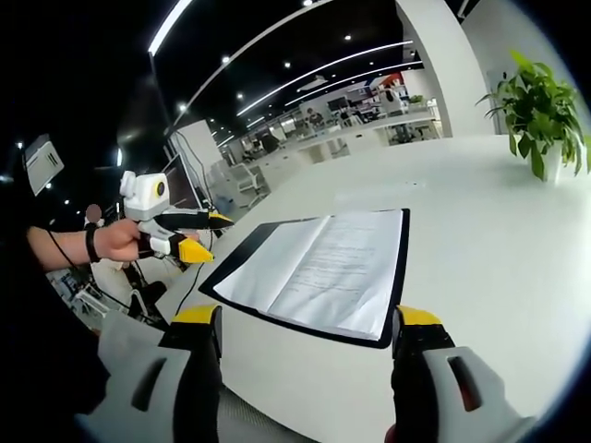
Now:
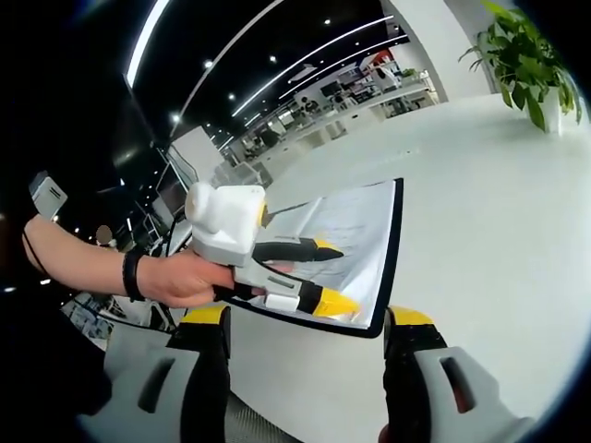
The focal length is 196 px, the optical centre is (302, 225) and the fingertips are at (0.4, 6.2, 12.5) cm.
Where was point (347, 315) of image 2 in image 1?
[358, 327]
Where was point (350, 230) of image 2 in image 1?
[360, 251]
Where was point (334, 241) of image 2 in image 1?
[345, 259]
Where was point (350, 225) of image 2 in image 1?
[360, 247]
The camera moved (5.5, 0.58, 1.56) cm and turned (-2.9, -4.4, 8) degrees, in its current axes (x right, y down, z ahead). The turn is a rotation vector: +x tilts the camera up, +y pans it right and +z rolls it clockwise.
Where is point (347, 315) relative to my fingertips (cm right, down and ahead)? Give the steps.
Match in image 1: (358, 327)
Lens distortion: too large to triangulate
Depth by eye ≈ 19.3 cm
Right of the camera ≈ 4.9 cm
Down from the camera ≈ 9.7 cm
Offset = (right, down, depth) − fingertips = (4.9, 9.7, 19.3) − (0.4, 6.2, 12.5) = (4.5, 3.5, 6.8) cm
Between the fingers? no
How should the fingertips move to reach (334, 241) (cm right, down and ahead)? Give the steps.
Match in image 1: (345, 259)
Lens distortion: small
Without the rotation = (345, 259) rotated by (2.9, 4.4, -8) degrees = (364, 242)
Shift in x = 364 − 334 = 30 px
Pixels from centre = 364 − 302 = 62 px
Depth = (focal length × move right − pixels from centre × move ahead) / shift = (196 × 5.5 − 62 × 1.56) / 30 = (1078 − 96.72) / 30 = 981.28 / 30 = 32.7 cm
Right of the camera = (x − centre x) × depth / focal length = (334 − 302) × 32.7 / 196 = 5.3 cm
Down from the camera = (y − centre y) × depth / focal length = (241 − 225) × 32.7 / 196 = 2.7 cm
Offset = (right, down, depth) − fingertips = (5.3, 2.7, 32.7) − (0.4, 6.2, 12.5) = (4.9, -3.5, 20.2) cm
Between the fingers? no
